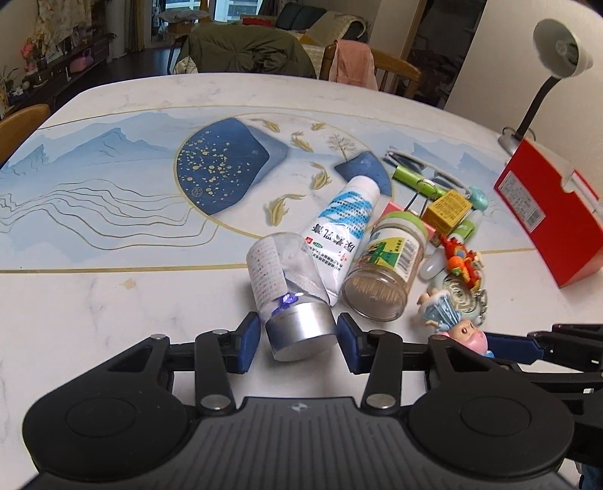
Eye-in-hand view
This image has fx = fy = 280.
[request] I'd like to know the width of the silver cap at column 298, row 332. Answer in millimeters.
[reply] 34 millimeters.
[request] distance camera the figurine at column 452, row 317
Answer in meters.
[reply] 0.170 meters.
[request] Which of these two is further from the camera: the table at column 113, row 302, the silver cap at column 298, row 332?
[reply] The table.
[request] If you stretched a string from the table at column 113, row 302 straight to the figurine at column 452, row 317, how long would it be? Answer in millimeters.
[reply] 236 millimeters.
